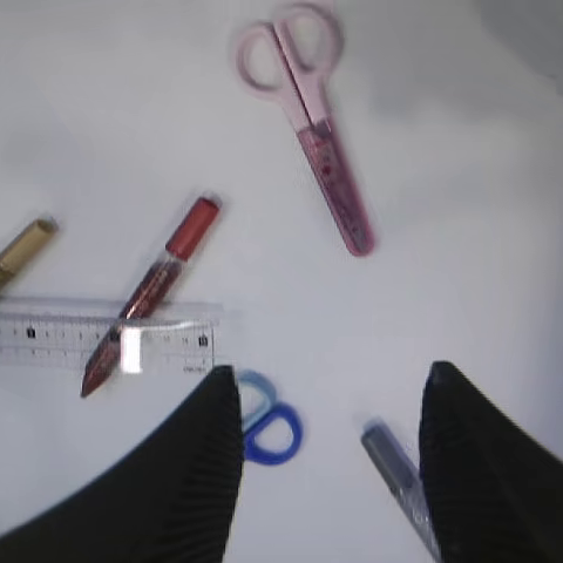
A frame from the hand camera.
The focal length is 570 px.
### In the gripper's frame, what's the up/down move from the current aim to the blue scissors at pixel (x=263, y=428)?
Nudge it 5.5 in down.

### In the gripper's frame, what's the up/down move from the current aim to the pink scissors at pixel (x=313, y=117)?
Nudge it 0.8 in up.

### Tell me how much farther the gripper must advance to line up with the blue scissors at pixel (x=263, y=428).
5.9 in.

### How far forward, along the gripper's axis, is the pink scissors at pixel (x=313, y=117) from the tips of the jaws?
Estimated 7.4 in.

